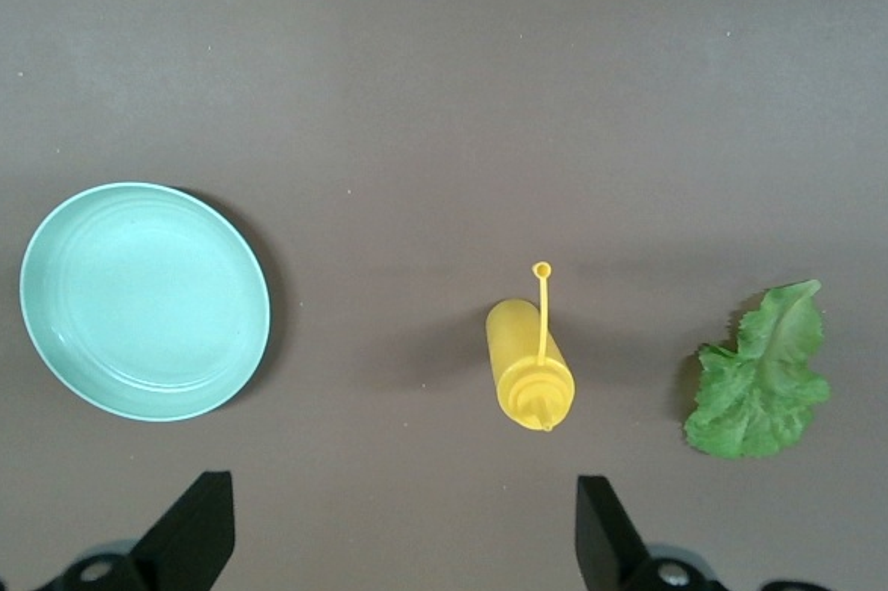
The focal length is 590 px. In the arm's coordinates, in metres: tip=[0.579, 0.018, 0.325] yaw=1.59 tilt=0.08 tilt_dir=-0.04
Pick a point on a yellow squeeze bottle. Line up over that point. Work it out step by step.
Yellow squeeze bottle: pixel (533, 378)
Spot straight below the gripper: (433, 273)
Gap right in the image ≈ 0.061 m
Gap up in the image ≈ -0.037 m
Image right, in the arm's axes = (cos(yaw), sin(yaw)) = (cos(1.59), sin(1.59)) = (-0.019, 1.000)
Image up, in the arm's axes = (-sin(yaw), cos(yaw)) = (-1.000, -0.019)
Move = gap right * image right + gap up * image up = 0.061 * (-0.019, 1.000) + (-0.037) * (-1.000, -0.019) = (0.036, 0.062) m
Goal = tip + move = (0.579, 0.018) + (0.036, 0.062) = (0.615, 0.080) m
Length of the move = sqrt(0.036^2 + 0.062^2) = 0.072 m
Lined up already (within 0.02 m)? 0.072 >= 0.02, so no
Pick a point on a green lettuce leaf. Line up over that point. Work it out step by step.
Green lettuce leaf: pixel (758, 393)
Spot straight below the gripper: (433, 273)
Gap right in the image ≈ 0.279 m
Gap up in the image ≈ -0.109 m
Image right, in the arm's axes = (cos(yaw), sin(yaw)) = (cos(1.59), sin(1.59)) = (-0.019, 1.000)
Image up, in the arm's axes = (-sin(yaw), cos(yaw)) = (-1.000, -0.019)
Move = gap right * image right + gap up * image up = 0.279 * (-0.019, 1.000) + (-0.109) * (-1.000, -0.019) = (0.104, 0.281) m
Goal = tip + move = (0.579, 0.018) + (0.104, 0.281) = (0.683, 0.299) m
Length of the move = sqrt(0.104^2 + 0.281^2) = 0.300 m
Lined up already (within 0.02 m)? 0.300 >= 0.02, so no
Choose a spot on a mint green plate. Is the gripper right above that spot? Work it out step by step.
Mint green plate: pixel (147, 300)
Spot straight below the gripper: (433, 273)
Gap right in the image ≈ -0.238 m
Gap up in the image ≈ -0.018 m
Image right, in the arm's axes = (cos(yaw), sin(yaw)) = (cos(1.59), sin(1.59)) = (-0.019, 1.000)
Image up, in the arm's axes = (-sin(yaw), cos(yaw)) = (-1.000, -0.019)
Move = gap right * image right + gap up * image up = -0.238 * (-0.019, 1.000) + (-0.018) * (-1.000, -0.019) = (0.023, -0.238) m
Goal = tip + move = (0.579, 0.018) + (0.023, -0.238) = (0.602, -0.220) m
Length of the move = sqrt(0.023^2 + (-0.238)^2) = 0.239 m
Lined up (within 0.02 m)? 0.239 >= 0.02, so no
